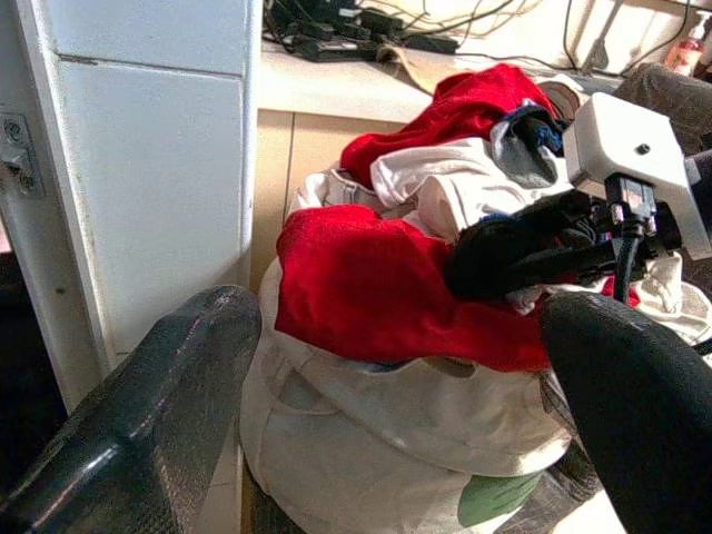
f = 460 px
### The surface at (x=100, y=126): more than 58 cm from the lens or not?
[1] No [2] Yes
[1]

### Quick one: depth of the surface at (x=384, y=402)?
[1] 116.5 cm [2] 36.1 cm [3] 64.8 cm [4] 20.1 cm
[2]

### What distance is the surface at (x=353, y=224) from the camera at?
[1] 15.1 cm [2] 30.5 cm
[2]

